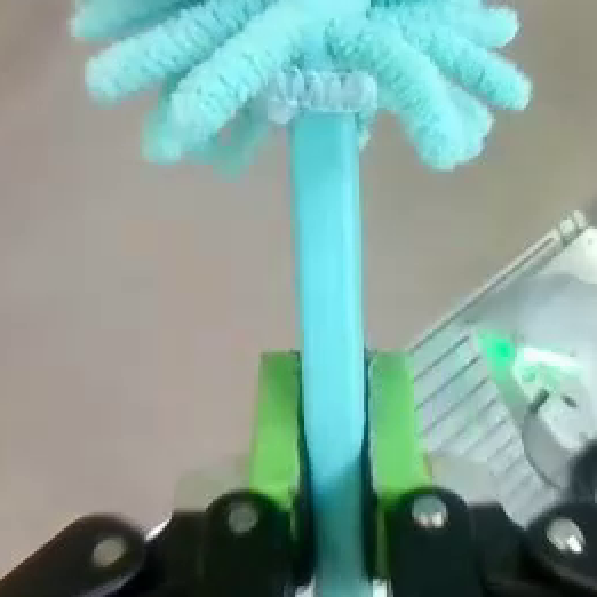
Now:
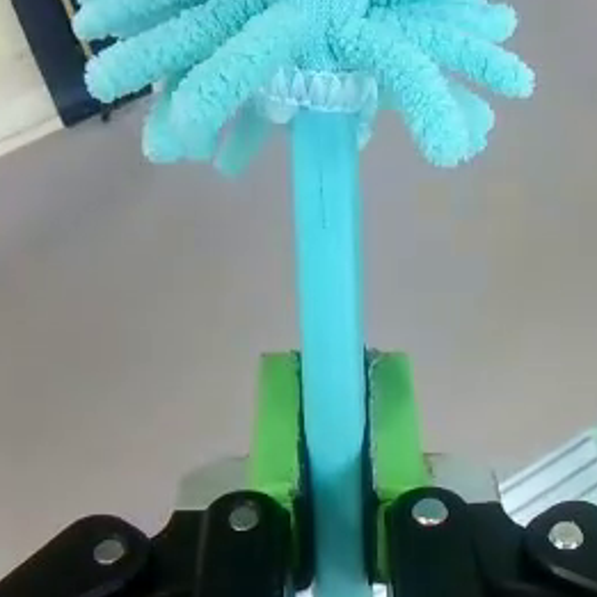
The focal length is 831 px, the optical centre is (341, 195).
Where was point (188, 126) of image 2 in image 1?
moved
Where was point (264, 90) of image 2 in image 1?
moved
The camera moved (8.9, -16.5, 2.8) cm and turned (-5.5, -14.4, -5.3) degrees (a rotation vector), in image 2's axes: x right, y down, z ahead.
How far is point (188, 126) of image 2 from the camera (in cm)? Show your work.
Match in image 1: it moved, so can't triangulate
Depth ≈ 10.3 cm
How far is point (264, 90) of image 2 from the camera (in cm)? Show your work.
Match in image 1: it moved, so can't triangulate
Depth ≈ 10.4 cm
